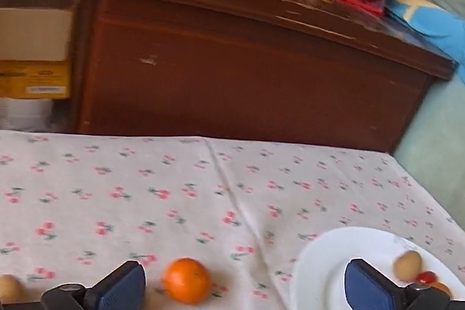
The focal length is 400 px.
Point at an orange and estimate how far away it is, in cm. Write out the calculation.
Position in the image: (187, 282)
Opposite edges: (169, 264), (204, 299)
Span in pixels = √((204 - 169)² + (299 - 264)²) = 49 px
Actual span ≈ 3.4 cm
Distance from the camera = focal length · actual span / span in pixels = 400 · 3.4 / 49 = 27.8 cm
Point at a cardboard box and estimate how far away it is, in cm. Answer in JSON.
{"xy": [27, 24], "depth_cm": 43.3}
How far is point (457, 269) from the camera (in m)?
0.397
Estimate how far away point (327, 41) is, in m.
0.428
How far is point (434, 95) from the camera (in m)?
0.527
